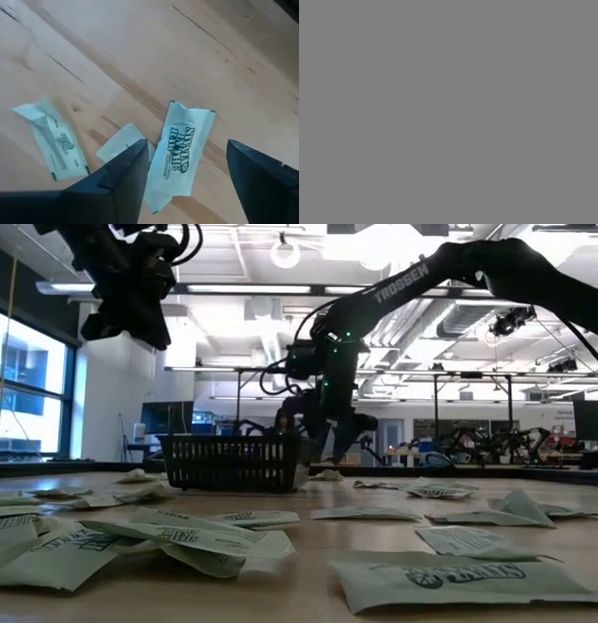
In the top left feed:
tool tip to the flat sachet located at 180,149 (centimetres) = 2.9
